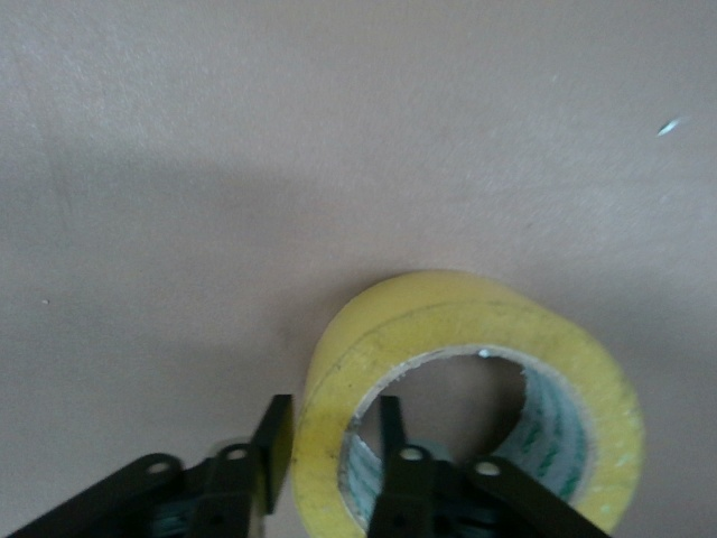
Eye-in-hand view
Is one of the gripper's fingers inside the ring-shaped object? Yes, one finger reaches into the hole in its middle.
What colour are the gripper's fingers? Black
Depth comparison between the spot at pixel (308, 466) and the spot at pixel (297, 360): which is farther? spot at pixel (297, 360)
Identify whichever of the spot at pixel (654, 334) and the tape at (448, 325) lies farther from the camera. spot at pixel (654, 334)
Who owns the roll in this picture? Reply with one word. Unknown
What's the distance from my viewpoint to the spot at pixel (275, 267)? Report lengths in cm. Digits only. 17
